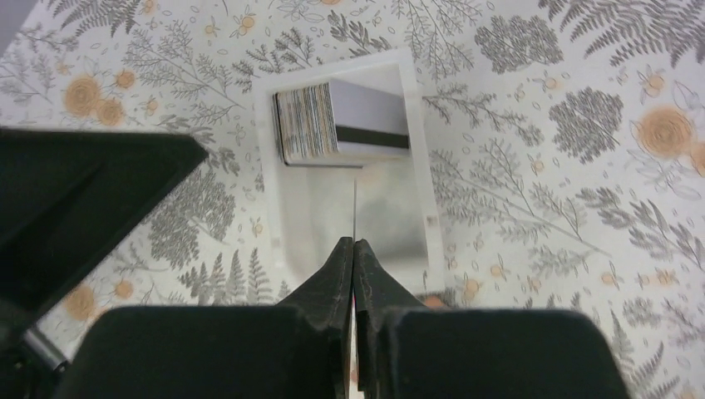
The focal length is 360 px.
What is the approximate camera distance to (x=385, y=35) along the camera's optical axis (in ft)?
1.09

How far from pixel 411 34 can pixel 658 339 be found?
1.082 ft

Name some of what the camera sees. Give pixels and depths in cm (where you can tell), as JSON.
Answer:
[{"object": "credit card", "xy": [355, 204], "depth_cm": 33.1}, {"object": "white box", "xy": [416, 174]}]

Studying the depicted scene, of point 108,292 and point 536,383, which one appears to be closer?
point 536,383

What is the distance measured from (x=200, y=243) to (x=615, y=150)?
38.4 cm

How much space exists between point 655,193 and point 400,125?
8.49 inches

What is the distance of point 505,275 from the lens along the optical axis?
1.006ft

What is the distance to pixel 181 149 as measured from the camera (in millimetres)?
141

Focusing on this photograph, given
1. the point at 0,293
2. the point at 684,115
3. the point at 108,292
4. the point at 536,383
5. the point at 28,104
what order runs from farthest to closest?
the point at 28,104 > the point at 108,292 > the point at 684,115 > the point at 0,293 > the point at 536,383

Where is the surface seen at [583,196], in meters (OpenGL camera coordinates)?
(0.191, 0.006, -0.299)

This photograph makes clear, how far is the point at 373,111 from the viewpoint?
11.21 inches

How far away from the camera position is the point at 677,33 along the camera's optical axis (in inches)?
11.52

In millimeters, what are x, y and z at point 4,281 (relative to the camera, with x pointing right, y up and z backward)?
(-111, -25, -113)

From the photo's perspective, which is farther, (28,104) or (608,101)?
(28,104)

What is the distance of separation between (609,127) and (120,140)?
34.5cm

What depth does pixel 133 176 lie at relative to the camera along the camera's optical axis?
0.13 meters

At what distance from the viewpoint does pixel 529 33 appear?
0.31 m

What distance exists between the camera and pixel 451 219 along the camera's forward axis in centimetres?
31.6
